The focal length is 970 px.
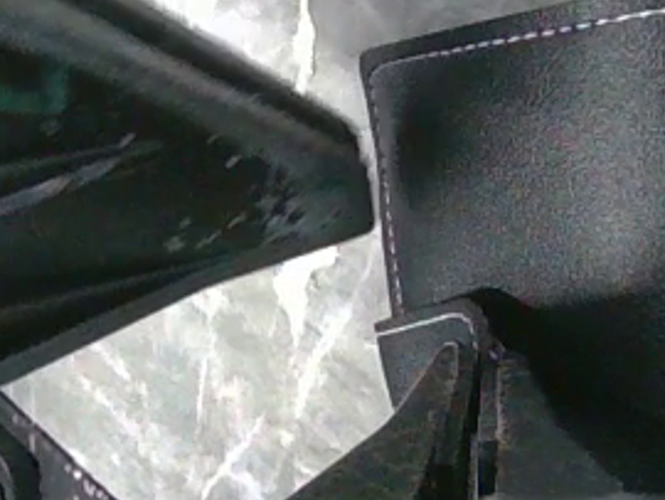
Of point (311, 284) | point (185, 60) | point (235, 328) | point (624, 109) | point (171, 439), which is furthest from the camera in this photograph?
point (171, 439)

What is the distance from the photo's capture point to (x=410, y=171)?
0.529ft

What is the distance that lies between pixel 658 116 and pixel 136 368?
20.6 centimetres

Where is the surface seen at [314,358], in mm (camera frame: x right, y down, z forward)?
(-4, 24, 224)

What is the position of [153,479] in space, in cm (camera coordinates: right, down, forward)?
(-5.3, 6.9, 30.7)

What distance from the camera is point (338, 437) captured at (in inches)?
8.85

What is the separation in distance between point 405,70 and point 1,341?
7.1cm

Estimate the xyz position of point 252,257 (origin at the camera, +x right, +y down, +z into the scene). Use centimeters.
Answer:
(-1.1, 0.1, 15.0)

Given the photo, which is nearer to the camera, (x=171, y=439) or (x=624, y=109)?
(x=624, y=109)

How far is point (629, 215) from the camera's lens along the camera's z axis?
128 millimetres

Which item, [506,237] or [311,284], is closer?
[506,237]

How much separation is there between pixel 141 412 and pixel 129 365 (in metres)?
0.015

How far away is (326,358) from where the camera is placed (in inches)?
8.66

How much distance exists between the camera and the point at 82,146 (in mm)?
133

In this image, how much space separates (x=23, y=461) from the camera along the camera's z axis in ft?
1.233

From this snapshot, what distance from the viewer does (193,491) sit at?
288 mm

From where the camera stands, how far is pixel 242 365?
24.9cm

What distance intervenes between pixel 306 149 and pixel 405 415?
0.151 feet

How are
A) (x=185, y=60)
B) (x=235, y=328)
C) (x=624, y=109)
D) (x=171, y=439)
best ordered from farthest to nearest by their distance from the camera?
(x=171, y=439)
(x=235, y=328)
(x=185, y=60)
(x=624, y=109)

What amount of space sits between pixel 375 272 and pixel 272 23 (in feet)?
0.181

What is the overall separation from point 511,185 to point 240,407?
0.132 meters

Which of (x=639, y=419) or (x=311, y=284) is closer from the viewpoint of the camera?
(x=639, y=419)

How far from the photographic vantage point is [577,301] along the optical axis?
13.8cm
